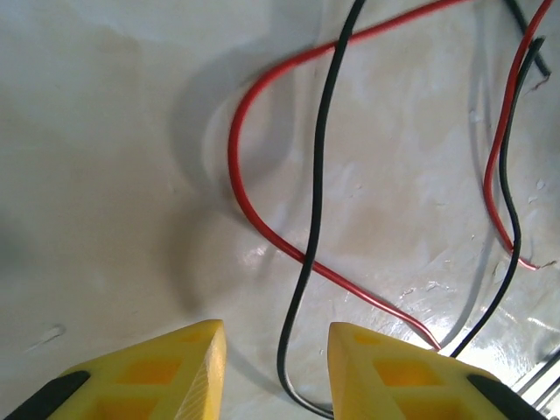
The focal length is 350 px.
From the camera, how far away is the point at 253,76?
10.0 centimetres

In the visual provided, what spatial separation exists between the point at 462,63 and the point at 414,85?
0.031m

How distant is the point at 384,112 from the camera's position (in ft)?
0.419

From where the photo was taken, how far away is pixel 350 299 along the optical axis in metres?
0.140

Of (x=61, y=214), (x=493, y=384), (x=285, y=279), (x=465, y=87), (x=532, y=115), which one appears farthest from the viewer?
(x=532, y=115)

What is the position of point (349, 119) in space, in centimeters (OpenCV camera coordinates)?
(2.6, -3.3, 12.0)

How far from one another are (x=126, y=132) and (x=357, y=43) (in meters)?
0.080

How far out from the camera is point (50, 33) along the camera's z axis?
75 mm

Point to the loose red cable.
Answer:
[231,165]

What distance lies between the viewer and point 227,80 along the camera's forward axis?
0.316 ft

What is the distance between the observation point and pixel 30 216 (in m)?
0.080

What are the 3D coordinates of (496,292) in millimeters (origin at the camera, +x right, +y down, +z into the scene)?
(130, 47, 200)

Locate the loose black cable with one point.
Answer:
(319, 176)

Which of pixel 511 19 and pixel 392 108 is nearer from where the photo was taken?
pixel 392 108

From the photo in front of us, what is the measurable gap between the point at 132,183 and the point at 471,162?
149 mm

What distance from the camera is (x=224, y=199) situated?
103mm

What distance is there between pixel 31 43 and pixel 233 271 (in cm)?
7.7

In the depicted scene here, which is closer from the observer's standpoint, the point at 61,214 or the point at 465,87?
the point at 61,214

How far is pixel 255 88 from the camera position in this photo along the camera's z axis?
0.329 feet
